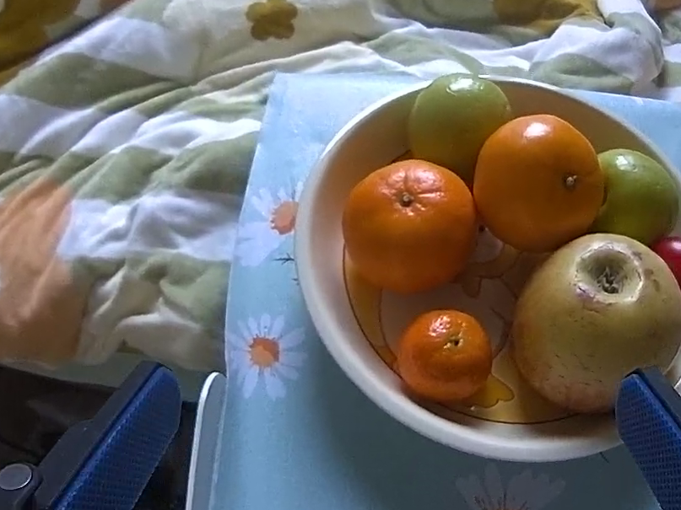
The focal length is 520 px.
How far into the scene is the white bowl at (x=519, y=420), counting from the camera?
In this image, the depth of the white bowl at (x=519, y=420) is roughly 202 mm.
Edge to edge, how wide is the mandarin at (x=411, y=230)?
To fit around the mandarin at (x=411, y=230), the fingers should spread 55 mm.
How far off is the mandarin at (x=411, y=230) from whoever took this picture?
The mandarin at (x=411, y=230) sits 202 mm from the camera.
